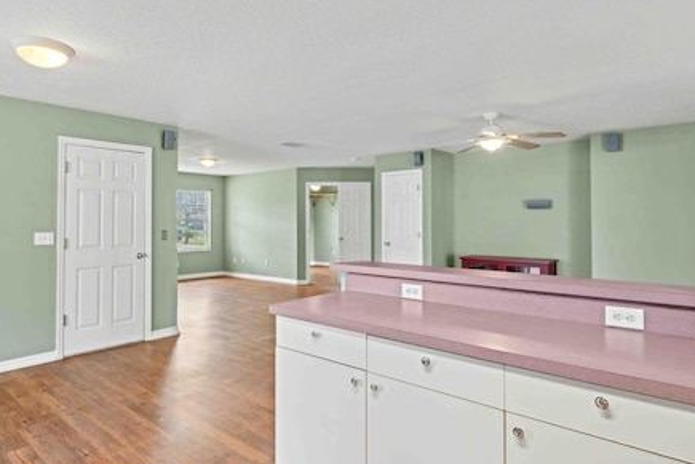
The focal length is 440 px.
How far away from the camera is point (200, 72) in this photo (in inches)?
126

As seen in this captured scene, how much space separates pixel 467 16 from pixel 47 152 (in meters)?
3.71

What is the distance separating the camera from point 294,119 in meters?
4.81

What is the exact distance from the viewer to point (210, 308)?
256 inches

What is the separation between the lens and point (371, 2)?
2.32 meters

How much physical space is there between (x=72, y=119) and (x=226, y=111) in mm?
1470

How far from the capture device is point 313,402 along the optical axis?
1933 millimetres

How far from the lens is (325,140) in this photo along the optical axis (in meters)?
6.10

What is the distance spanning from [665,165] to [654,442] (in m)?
5.54

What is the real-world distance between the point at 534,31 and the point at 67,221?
13.5ft

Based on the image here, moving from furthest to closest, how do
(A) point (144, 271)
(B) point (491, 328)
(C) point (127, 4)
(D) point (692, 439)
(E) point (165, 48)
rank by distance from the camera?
(A) point (144, 271), (E) point (165, 48), (C) point (127, 4), (B) point (491, 328), (D) point (692, 439)

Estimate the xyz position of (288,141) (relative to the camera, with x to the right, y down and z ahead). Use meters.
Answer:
(-0.85, -1.27, 6.11)

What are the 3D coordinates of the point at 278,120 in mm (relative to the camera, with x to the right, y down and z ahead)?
(-790, -1245, 4871)

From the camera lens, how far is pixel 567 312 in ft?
6.13

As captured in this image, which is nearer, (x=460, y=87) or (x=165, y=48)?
(x=165, y=48)

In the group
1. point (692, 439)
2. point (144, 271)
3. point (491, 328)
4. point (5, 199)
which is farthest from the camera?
point (144, 271)

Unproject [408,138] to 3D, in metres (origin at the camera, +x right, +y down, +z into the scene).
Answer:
(0.79, -1.27, 6.08)

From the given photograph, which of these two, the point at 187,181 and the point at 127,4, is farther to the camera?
the point at 187,181

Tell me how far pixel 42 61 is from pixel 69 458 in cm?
238

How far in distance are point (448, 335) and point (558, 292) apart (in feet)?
1.93

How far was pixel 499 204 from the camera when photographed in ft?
23.5

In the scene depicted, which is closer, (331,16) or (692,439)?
(692,439)

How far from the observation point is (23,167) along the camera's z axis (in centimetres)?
367
